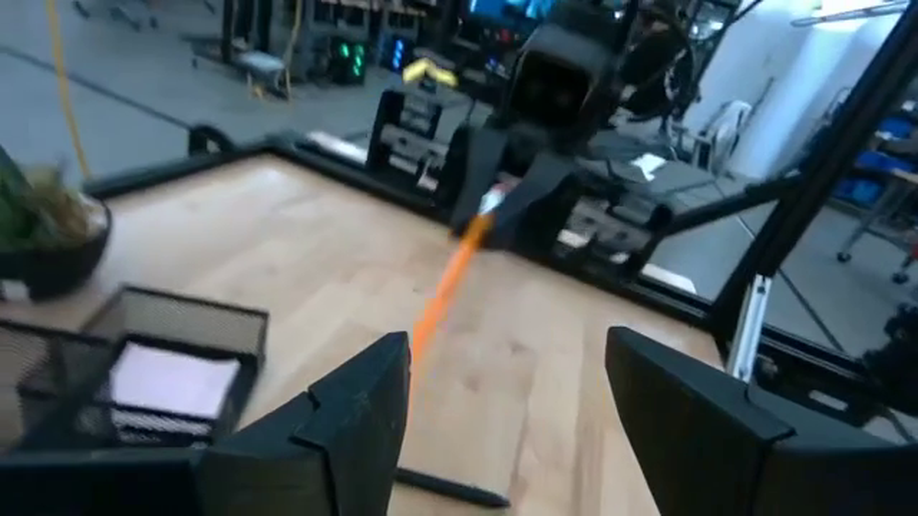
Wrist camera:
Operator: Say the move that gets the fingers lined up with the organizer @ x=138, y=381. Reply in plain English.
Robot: 234 millimetres to the left and 130 millimetres down to line up with the organizer @ x=138, y=381.
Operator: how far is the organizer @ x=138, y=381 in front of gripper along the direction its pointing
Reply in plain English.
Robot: 172 millimetres along the approach axis.
